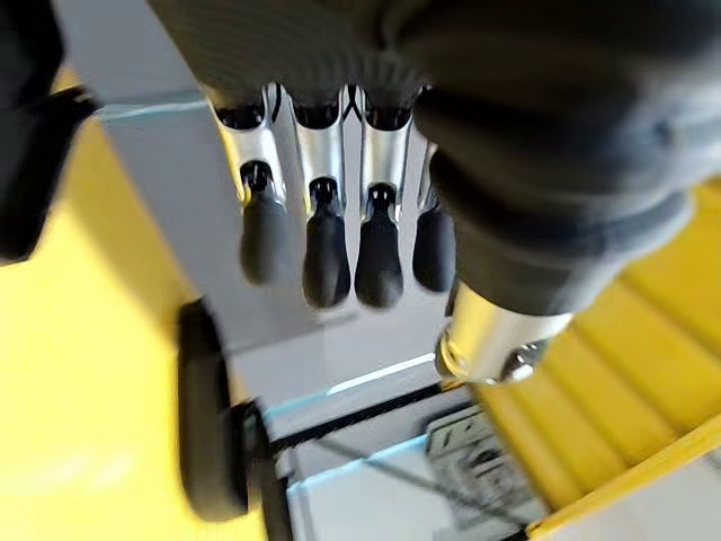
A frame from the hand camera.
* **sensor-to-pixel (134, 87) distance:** 20.2 in
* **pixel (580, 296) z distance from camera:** 2.6 in
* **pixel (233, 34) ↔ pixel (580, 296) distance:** 3.2 in
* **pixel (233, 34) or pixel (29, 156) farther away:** Pixel (29, 156)
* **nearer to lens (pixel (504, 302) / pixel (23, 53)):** Pixel (504, 302)
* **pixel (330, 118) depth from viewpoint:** 4.7 in
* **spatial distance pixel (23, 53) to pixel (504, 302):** 10.0 in
